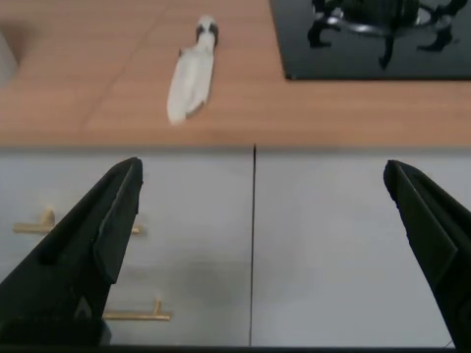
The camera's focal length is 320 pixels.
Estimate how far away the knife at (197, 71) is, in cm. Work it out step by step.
Real size ~ 3.8 cm
Opposite edges: (175, 66), (211, 74)
Size in the image = sqrt((211 - 175)**2 + (74 - 66)**2) = 37 px
Distance from the camera = focal length * real size / size in the image = 320 * 3.8 / 37 = 32.9 cm
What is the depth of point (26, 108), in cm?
30.3
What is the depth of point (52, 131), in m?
0.277
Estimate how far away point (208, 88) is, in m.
0.318
